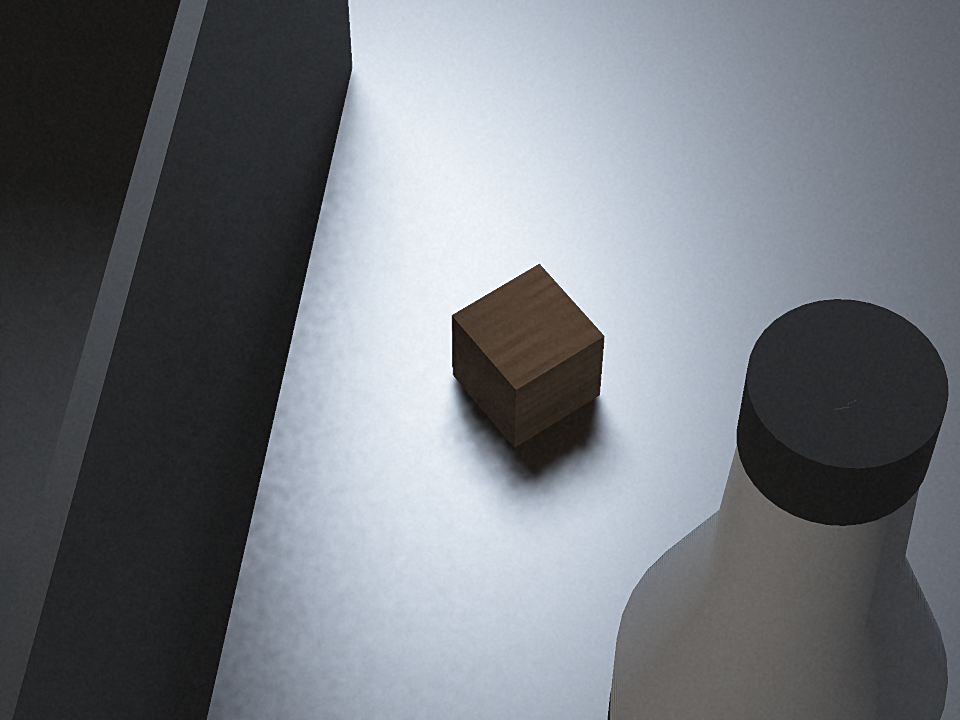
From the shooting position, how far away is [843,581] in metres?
0.382

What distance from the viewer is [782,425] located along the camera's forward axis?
0.357 metres

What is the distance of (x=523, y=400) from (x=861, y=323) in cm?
24.6

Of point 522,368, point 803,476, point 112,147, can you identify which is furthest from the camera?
point 112,147

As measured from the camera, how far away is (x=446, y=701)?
0.585 metres

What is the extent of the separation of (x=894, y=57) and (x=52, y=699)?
1.200ft

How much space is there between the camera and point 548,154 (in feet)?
2.222

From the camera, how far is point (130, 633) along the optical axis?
18.99 inches

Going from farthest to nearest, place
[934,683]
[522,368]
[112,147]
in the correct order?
[112,147] → [522,368] → [934,683]

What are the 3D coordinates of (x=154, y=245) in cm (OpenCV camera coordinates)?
(-6.2, -2.2, 46.1)

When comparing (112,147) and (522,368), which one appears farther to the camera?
(112,147)

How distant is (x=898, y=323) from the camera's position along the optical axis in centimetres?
36.7

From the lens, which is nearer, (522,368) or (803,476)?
(803,476)

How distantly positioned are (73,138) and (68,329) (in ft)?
0.211

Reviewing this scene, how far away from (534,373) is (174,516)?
12.4 centimetres

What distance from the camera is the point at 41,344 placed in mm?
638

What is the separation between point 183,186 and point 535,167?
208 mm

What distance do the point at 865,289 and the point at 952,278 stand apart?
0.079 feet

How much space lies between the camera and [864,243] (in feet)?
2.167

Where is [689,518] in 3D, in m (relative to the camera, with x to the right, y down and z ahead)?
(0.053, 0.040, 0.613)

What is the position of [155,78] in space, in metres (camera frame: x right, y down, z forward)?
(-0.092, -0.080, 0.688)

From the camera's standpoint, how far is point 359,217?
2.182 feet

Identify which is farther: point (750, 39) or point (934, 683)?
point (750, 39)
